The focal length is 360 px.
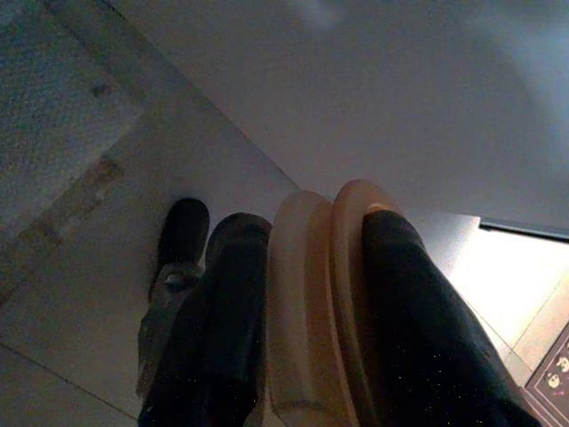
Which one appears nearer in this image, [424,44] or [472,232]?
[424,44]

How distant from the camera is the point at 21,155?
20.07 inches

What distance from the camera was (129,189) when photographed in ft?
1.881

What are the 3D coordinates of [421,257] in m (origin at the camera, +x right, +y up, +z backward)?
(0.026, -0.009, -0.071)

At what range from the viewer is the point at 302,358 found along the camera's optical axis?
0.063 meters

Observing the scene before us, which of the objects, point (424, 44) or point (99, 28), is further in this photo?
point (99, 28)

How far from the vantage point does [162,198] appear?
59.1cm

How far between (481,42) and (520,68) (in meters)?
0.020

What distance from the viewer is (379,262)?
0.072 metres

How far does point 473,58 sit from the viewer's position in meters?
0.167

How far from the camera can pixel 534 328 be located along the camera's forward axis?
2.910ft

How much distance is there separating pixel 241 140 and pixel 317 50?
14.62 inches

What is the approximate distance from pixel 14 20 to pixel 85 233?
12.00 inches

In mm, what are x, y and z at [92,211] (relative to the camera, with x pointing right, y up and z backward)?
(-301, 4, -561)

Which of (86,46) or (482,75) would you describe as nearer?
(482,75)

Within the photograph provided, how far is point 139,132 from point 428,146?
454mm

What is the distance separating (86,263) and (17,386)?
20.9 cm

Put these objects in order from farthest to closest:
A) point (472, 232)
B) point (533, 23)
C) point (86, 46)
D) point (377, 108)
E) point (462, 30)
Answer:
point (472, 232), point (86, 46), point (377, 108), point (462, 30), point (533, 23)

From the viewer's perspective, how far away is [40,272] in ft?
1.804

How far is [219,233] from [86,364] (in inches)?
24.70

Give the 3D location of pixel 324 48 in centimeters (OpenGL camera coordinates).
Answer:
(2.6, 11.1, -24.2)

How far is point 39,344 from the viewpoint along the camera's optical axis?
1.839ft

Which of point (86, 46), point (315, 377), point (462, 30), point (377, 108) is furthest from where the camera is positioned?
point (86, 46)
